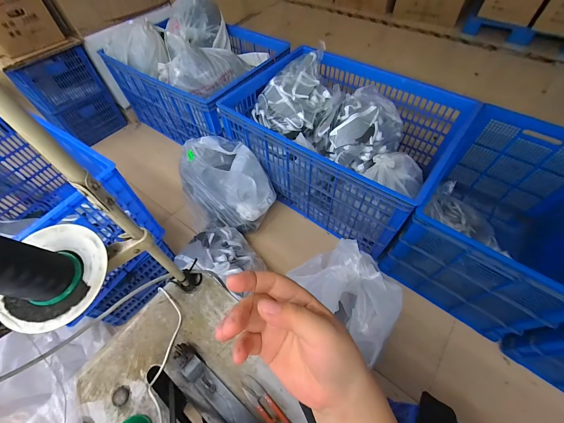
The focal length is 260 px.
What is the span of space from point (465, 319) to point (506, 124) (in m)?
0.901

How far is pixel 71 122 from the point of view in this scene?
170.0 centimetres

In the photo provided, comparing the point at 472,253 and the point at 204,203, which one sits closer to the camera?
the point at 472,253

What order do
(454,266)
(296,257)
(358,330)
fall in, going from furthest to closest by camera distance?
(296,257)
(454,266)
(358,330)

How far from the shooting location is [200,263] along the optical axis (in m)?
1.017

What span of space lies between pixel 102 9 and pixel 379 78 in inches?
66.93

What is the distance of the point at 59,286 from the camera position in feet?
0.937

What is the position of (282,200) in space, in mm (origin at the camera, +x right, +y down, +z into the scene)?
(5, -64, 1482)

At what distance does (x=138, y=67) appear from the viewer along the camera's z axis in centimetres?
159.6

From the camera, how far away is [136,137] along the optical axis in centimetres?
199.4

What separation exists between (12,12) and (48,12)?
0.527ft

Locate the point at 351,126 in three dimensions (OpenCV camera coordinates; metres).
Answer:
(0.316, -0.386, 1.164)

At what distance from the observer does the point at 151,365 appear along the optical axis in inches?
17.38

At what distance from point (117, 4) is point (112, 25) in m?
0.120

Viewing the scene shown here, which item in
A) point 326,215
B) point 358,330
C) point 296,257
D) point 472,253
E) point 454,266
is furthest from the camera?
point 296,257

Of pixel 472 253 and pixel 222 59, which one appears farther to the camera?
pixel 222 59

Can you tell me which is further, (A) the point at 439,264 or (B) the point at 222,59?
(B) the point at 222,59

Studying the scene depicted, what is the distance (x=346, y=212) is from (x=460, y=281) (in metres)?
0.515

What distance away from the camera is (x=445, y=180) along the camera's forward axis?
4.696 ft

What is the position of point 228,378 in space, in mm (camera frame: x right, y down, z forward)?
(-92, 289, 437)

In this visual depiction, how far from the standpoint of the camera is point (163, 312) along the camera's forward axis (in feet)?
1.613

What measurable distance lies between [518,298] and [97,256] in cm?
120.1

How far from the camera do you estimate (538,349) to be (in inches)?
37.89
